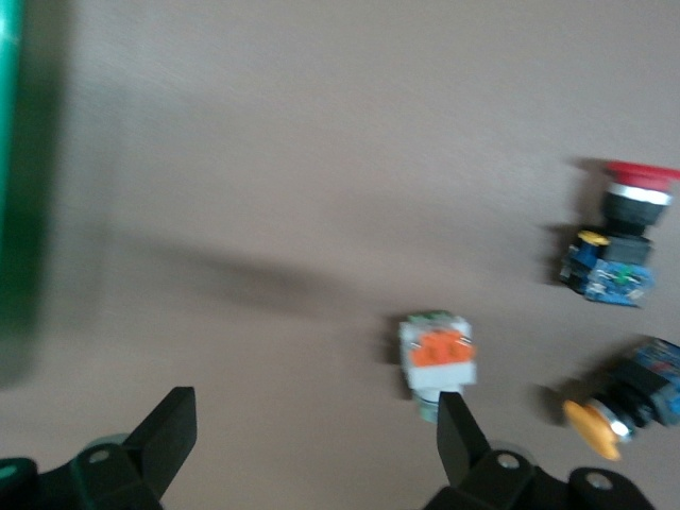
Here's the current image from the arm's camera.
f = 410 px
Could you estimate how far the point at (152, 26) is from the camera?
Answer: Around 20.7 centimeters
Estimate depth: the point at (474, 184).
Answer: Around 23.7 centimeters
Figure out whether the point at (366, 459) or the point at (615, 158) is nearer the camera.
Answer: The point at (615, 158)
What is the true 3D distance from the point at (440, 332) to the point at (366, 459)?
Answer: Around 11.6 centimeters
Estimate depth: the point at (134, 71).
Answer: Around 21.2 centimeters
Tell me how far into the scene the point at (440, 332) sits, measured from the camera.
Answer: Around 23.7 centimeters
